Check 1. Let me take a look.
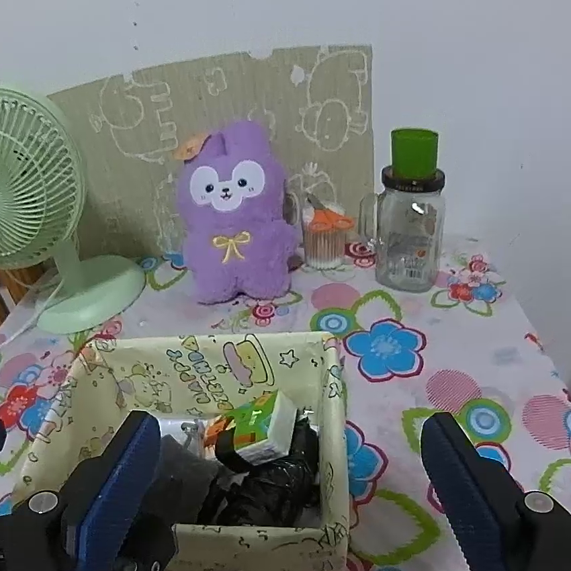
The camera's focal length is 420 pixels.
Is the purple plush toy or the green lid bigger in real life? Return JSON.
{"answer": "purple plush toy"}
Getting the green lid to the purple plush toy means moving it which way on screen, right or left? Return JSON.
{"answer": "left"}
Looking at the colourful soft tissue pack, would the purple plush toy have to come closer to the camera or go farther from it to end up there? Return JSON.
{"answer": "closer"}
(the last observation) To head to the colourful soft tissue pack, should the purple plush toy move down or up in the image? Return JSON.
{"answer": "down"}
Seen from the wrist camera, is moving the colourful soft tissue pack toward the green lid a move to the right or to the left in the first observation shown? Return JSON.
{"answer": "right"}
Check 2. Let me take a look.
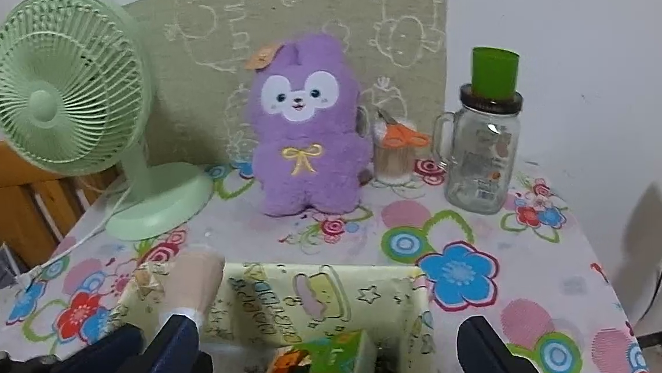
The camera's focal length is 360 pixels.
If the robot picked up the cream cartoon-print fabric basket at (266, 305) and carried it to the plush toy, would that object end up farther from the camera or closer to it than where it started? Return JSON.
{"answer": "farther"}
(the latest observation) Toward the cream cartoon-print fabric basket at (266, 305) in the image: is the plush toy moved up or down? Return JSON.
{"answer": "down"}
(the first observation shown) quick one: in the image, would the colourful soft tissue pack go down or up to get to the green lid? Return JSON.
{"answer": "up"}
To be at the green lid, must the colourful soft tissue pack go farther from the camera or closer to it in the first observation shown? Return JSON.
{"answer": "farther"}
